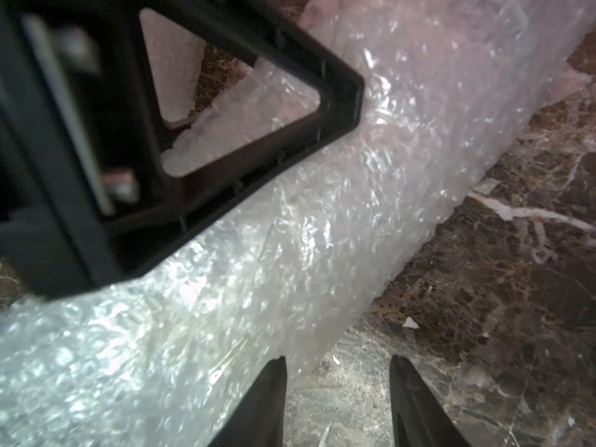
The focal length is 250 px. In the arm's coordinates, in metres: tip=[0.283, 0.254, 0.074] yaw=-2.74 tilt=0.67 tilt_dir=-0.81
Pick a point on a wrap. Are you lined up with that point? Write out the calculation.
Wrap: at (289, 251)
Where the gripper would land, going straight down: (361, 334)
Offset right in the picture: about -0.010 m
Offset up in the picture: about 0.041 m
Picture right, in the arm's axes = (cos(yaw), sin(yaw)) = (cos(-2.74), sin(-2.74)) = (-0.920, -0.391)
Picture up, in the arm's axes = (-sin(yaw), cos(yaw)) = (0.391, -0.920)
Move = offset right * picture right + offset up * picture up = -0.010 * (-0.920, -0.391) + 0.041 * (0.391, -0.920) = (0.025, -0.034) m
New position = tip + move = (0.283, 0.254) + (0.025, -0.034) = (0.308, 0.220) m
Length of the move = sqrt(0.025^2 + (-0.034)^2) = 0.042 m
Lined up (within 0.02 m)? 0.042 >= 0.02, so no
